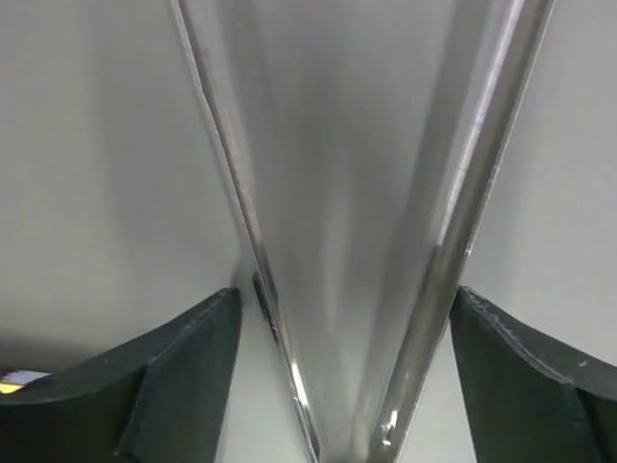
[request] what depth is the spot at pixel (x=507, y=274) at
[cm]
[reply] 15.5 centimeters
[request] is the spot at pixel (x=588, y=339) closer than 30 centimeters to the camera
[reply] Yes
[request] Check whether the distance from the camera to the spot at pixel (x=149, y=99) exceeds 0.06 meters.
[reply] Yes
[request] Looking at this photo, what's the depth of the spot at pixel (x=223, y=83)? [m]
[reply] 0.134 meters
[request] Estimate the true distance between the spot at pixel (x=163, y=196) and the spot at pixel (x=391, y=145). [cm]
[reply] 7.1 centimeters
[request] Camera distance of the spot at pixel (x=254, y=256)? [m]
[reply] 0.150 meters
